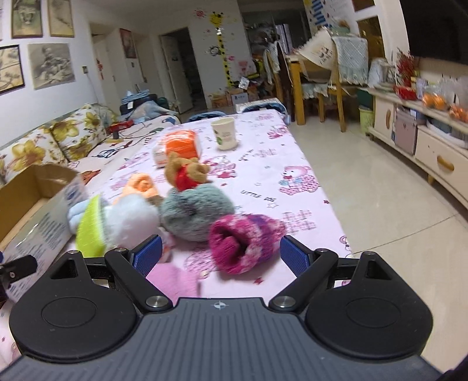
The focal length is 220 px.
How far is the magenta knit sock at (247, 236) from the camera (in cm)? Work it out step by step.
True size ≈ 6.0 cm
Opposite edges: (247, 214), (247, 271)
Apparent size = 271 − 214 = 57 px
Depth = focal length × true size / apparent size = 220 × 6.0 / 57 = 23.2 cm
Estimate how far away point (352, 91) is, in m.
1.496
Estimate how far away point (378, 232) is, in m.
0.753
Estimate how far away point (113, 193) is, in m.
0.526
